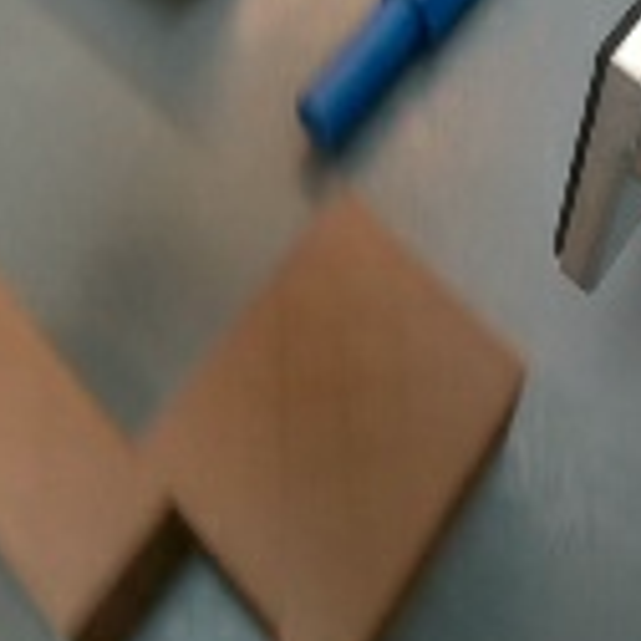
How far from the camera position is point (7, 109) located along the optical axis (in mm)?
259

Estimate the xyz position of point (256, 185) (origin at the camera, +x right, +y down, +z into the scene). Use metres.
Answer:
(-0.019, -0.031, 0.244)

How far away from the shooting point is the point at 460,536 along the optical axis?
0.203 m

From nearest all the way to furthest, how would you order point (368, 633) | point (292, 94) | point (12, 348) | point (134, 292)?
point (368, 633) → point (12, 348) → point (134, 292) → point (292, 94)

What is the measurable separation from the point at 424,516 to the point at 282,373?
4.1 centimetres

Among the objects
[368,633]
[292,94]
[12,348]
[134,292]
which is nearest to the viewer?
[368,633]

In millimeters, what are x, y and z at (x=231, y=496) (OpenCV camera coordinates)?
(-19, 29, 179)

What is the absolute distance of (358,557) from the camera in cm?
17.2

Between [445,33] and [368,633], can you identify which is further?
[445,33]

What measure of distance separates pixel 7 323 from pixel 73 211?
0.177ft

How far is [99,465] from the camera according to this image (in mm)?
183

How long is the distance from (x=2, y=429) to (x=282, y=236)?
3.44 inches

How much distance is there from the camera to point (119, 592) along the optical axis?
181 millimetres

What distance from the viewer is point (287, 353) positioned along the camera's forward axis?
0.190 meters

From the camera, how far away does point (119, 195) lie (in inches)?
9.63

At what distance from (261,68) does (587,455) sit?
5.38 inches

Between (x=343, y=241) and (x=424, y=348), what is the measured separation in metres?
0.030

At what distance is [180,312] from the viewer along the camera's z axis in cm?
23.0

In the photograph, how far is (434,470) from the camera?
17.8 centimetres

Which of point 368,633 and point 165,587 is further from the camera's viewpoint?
point 165,587

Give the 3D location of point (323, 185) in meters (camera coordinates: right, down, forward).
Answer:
(0.001, -0.031, 0.243)

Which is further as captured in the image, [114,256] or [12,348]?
[114,256]
